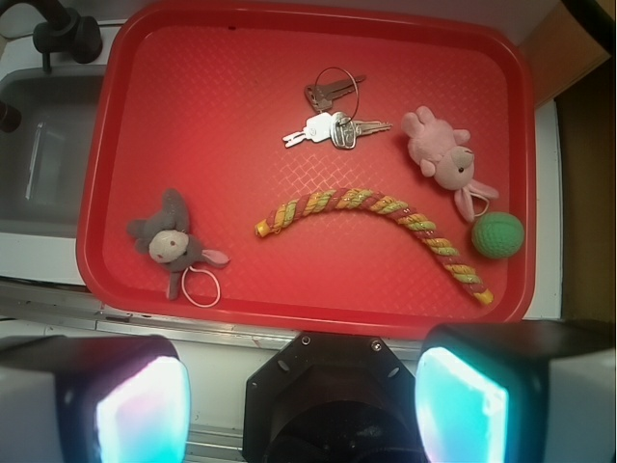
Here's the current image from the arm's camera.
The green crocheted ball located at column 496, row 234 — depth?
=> 25.6 cm.
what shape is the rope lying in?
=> It's lying in a curved arc.
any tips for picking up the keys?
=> Pinch the upright part of the ring and lift slowly so the keys don't snag.
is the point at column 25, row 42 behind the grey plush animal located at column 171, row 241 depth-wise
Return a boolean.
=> True
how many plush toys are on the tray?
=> two
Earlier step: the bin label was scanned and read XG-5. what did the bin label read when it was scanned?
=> XG-5
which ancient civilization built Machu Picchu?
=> the Inca
